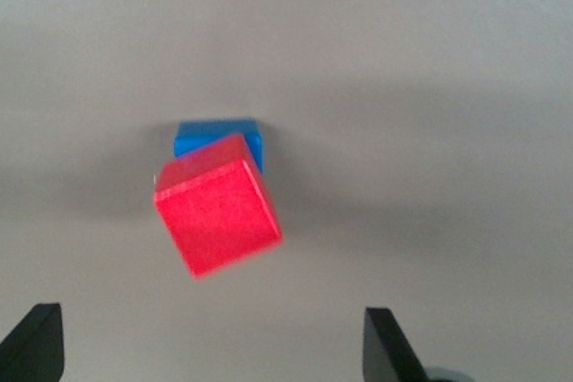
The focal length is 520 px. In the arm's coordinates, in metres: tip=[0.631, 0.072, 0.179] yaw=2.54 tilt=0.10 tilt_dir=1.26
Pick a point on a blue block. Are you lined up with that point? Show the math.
Blue block: at (194, 134)
Spot straight below the gripper: (223, 213)
Gap right in the picture ≈ -0.018 m
Gap up in the picture ≈ 0.029 m
Picture right, in the arm's axes = (cos(yaw), sin(yaw)) = (cos(2.54), sin(2.54)) = (-0.824, 0.566)
Picture up, in the arm's axes = (-sin(yaw), cos(yaw)) = (-0.566, -0.824)
Move = gap right × picture right + gap up × picture up = -0.018 × (-0.824, 0.566) + 0.029 × (-0.566, -0.824) = (-0.002, -0.034) m
Target = tip + move = (0.631, 0.072) + (-0.002, -0.034) = (0.629, 0.038) m
Distance to move = √((-0.002)² + (-0.034)²) = 0.034 m
Lined up (within 0.02 m)? 0.034 ≥ 0.02, so no
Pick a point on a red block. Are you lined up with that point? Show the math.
Red block: at (212, 196)
Spot straight below the gripper: (223, 213)
Gap right in the picture ≈ -0.005 m
Gap up in the picture ≈ 0.009 m
Picture right, in the arm's axes = (cos(yaw), sin(yaw)) = (cos(2.54), sin(2.54)) = (-0.824, 0.566)
Picture up, in the arm's axes = (-sin(yaw), cos(yaw)) = (-0.566, -0.824)
Move = gap right × picture right + gap up × picture up = -0.005 × (-0.824, 0.566) + 0.009 × (-0.566, -0.824) = (-0.001, -0.010) m
Target = tip + move = (0.631, 0.072) + (-0.001, -0.010) = (0.630, 0.062) m
Distance to move = √((-0.001)² + (-0.010)²) = 0.010 m
Lined up (within 0.02 m)? 0.010 < 0.02, so yes
